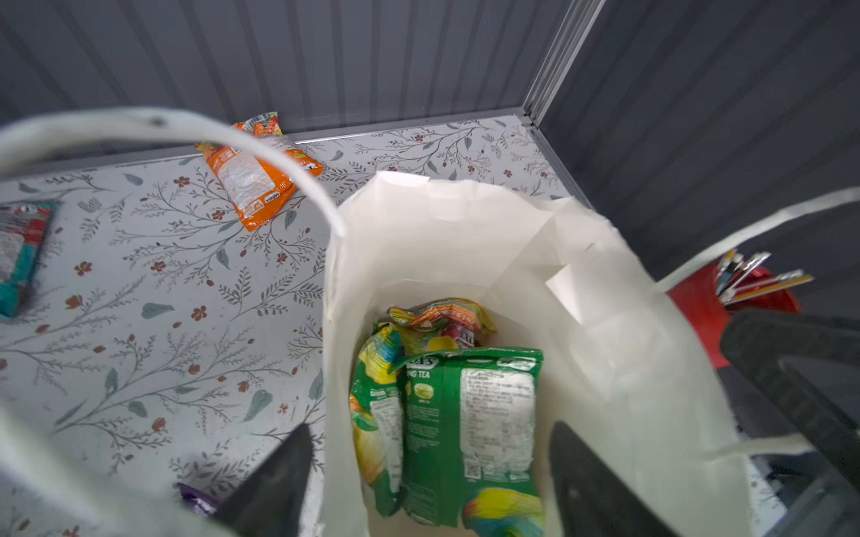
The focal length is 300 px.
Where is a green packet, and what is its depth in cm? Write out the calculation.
Position in the image: (470, 392)
Endpoints: (405, 442), (534, 442)
Size in the image = 534 − 405 = 129 px
Real size ≈ 9.4 cm
Distance = focal length × real size ÷ size in the image = 300 × 9.4 ÷ 129 = 21.9 cm
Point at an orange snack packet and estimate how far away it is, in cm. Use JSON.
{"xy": [255, 183], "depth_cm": 41.3}
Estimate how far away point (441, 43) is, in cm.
50.0
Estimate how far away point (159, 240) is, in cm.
38.2
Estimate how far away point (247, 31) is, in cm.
38.9
